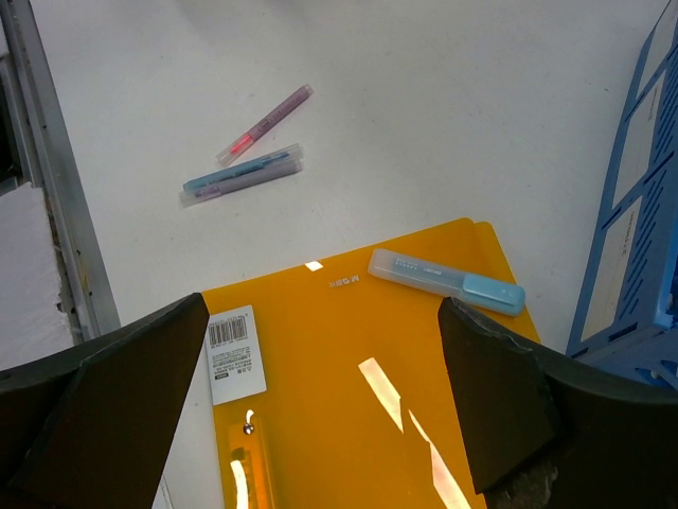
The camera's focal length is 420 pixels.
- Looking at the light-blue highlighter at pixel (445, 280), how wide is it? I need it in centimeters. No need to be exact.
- A gripper closing on the light-blue highlighter at pixel (445, 280) needs an opening of about 2 centimeters.
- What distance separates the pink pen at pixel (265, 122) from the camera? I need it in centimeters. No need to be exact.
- The range from the camera to the pink pen at pixel (265, 122) is 42 centimeters.
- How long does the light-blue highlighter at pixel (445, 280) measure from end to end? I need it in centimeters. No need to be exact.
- The span of the light-blue highlighter at pixel (445, 280) along its longest direction is 12 centimeters.
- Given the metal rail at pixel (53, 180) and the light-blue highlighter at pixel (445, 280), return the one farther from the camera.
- Looking at the metal rail at pixel (53, 180) and the light-blue highlighter at pixel (445, 280), the one further back is the metal rail.
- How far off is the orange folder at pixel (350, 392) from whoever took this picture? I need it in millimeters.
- Measured from the camera, the orange folder at pixel (350, 392) is 303 millimeters away.
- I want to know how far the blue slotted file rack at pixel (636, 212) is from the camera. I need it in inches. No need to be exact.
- The camera is separated from the blue slotted file rack at pixel (636, 212) by 10 inches.
